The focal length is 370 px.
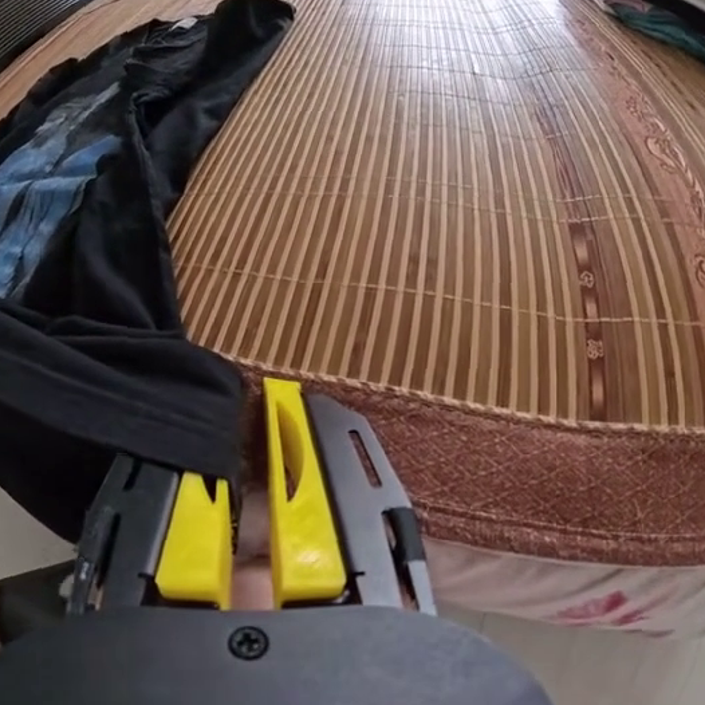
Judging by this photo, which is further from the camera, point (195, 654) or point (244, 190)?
point (244, 190)

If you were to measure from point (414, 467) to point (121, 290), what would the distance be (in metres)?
0.19

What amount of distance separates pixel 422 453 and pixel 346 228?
0.14m

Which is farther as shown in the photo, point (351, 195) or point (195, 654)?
point (351, 195)

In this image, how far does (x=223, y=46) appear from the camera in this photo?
33.5cm

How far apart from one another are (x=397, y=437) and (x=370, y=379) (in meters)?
0.03

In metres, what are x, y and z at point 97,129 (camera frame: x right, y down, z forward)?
(-0.262, -0.248, 0.298)

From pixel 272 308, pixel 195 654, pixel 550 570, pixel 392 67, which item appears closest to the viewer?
pixel 195 654

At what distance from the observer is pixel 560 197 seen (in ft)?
0.74

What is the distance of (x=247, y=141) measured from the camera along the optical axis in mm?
278

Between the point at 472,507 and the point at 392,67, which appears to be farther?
the point at 392,67

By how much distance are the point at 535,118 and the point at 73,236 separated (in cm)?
37.6

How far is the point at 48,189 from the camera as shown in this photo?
25.1 cm

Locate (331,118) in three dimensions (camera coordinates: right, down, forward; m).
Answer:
(-0.008, -0.194, 0.281)

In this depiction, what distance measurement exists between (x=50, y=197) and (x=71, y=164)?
0.150 feet

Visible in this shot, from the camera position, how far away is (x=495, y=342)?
189 mm

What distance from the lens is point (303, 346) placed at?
195 millimetres

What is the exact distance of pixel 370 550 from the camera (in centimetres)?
6.5

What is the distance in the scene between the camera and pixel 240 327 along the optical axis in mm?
203

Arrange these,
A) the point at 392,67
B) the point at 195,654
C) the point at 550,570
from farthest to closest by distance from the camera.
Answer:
1. the point at 392,67
2. the point at 550,570
3. the point at 195,654

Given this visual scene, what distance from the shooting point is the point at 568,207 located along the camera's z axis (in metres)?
0.22

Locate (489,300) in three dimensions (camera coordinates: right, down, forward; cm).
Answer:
(7.5, -2.7, 20.0)
